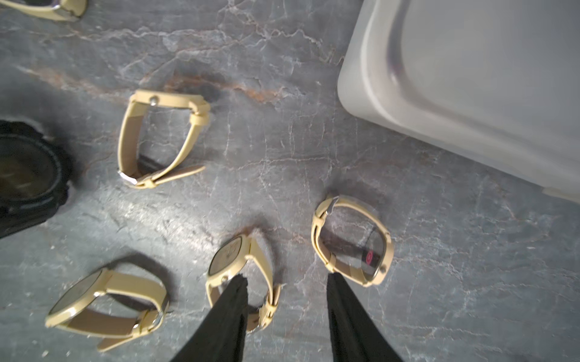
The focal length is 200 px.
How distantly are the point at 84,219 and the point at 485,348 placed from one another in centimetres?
37.8

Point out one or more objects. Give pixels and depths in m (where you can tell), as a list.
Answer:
- beige watch (242, 270)
- white lidded case (471, 78): 0.074 m

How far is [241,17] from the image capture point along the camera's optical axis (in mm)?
136

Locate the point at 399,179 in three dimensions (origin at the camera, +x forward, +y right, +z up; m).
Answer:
(0.163, 0.092, -0.003)

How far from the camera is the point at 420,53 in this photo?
0.07 metres

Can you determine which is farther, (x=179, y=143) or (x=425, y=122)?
(x=179, y=143)

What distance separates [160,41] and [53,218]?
0.15m

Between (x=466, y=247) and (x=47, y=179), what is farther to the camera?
(x=466, y=247)

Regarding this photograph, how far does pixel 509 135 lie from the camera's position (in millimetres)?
88

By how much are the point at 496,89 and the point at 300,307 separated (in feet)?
0.61

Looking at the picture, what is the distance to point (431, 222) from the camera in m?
0.17

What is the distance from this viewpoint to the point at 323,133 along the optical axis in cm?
15.3

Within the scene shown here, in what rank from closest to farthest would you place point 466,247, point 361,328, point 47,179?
point 361,328 → point 47,179 → point 466,247

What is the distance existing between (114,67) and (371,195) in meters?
0.20

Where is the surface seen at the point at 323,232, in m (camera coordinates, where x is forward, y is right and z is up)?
(0.168, 0.031, -0.044)

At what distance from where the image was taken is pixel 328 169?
6.23 inches

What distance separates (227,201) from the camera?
15.9 centimetres

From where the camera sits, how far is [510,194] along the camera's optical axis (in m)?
0.17
